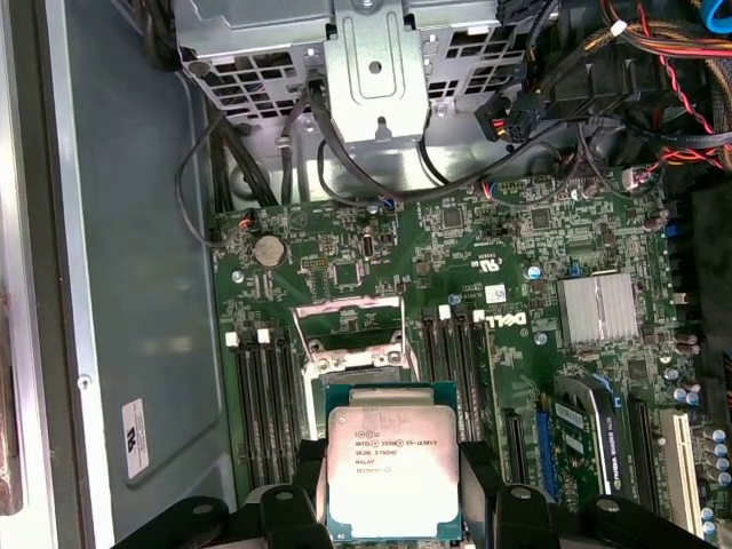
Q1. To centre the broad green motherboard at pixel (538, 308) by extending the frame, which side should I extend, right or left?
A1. Right.

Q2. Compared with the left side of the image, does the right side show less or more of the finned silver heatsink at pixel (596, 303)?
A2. More.

